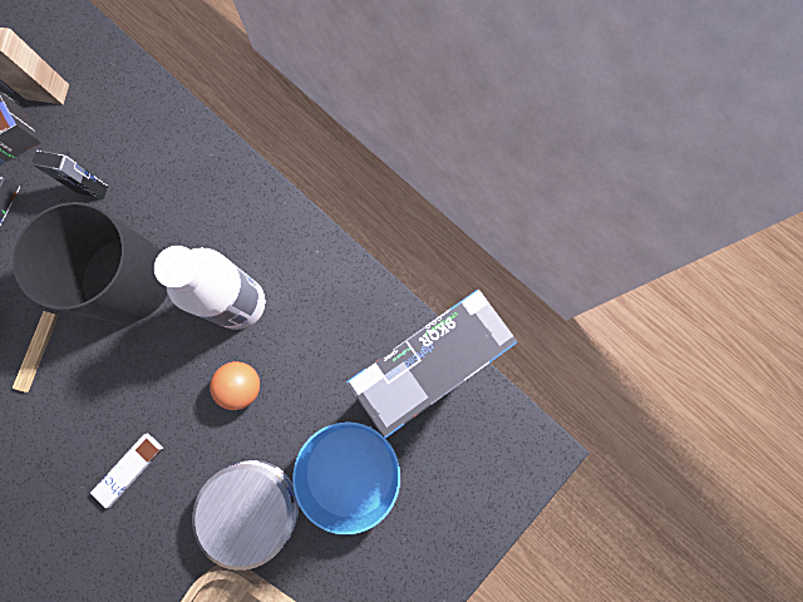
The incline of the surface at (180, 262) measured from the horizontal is 0 degrees.
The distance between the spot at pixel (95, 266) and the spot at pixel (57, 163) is 100 mm.
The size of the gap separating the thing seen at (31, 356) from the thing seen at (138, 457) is 113 mm.
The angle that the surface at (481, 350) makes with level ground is 0 degrees.
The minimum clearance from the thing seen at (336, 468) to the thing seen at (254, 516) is 7 mm.
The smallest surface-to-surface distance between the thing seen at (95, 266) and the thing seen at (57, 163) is 45 mm.
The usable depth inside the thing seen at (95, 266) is 88 mm.
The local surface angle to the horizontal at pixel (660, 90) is 90 degrees.
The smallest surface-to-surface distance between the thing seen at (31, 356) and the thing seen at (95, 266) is 29 mm.
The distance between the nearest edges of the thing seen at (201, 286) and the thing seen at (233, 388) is 33 mm.
